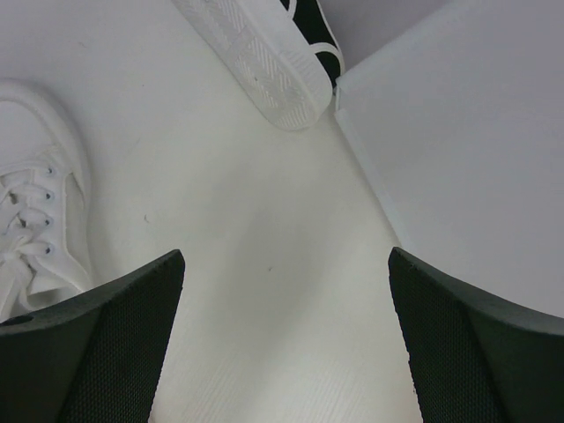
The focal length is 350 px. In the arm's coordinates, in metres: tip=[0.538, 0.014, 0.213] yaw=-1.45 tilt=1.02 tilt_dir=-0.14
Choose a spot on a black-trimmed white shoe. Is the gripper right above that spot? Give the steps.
Black-trimmed white shoe: at (277, 46)
Spot straight below the gripper: (204, 249)
Offset right in the image ≈ 0.044 m
Offset up in the image ≈ 0.174 m
Image right, in the arm's axes = (cos(yaw), sin(yaw)) = (cos(-1.45), sin(-1.45)) = (0.121, -0.993)
Image up, in the arm's axes = (-sin(yaw), cos(yaw)) = (0.993, 0.121)
Move = offset right × image right + offset up × image up = 0.044 × (0.121, -0.993) + 0.174 × (0.993, 0.121) = (0.178, -0.023) m
Goal = tip + move = (0.538, 0.014) + (0.178, -0.023) = (0.716, -0.009) m
Distance to move = √(0.178² + (-0.023)²) = 0.179 m
Lined up (within 0.02 m)? 0.179 ≥ 0.02, so no
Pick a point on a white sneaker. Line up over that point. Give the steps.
White sneaker: at (44, 169)
Spot straight below the gripper: (204, 249)
Offset right in the image ≈ -0.121 m
Offset up in the image ≈ 0.056 m
Image right, in the arm's axes = (cos(yaw), sin(yaw)) = (cos(-1.45), sin(-1.45)) = (0.121, -0.993)
Image up, in the arm's axes = (-sin(yaw), cos(yaw)) = (0.993, 0.121)
Move = offset right × image right + offset up × image up = -0.121 × (0.121, -0.993) + 0.056 × (0.993, 0.121) = (0.041, 0.127) m
Goal = tip + move = (0.538, 0.014) + (0.041, 0.127) = (0.579, 0.141) m
Distance to move = √(0.041² + 0.127²) = 0.133 m
Lined up before moving (within 0.02 m)? 0.133 ≥ 0.02, so no
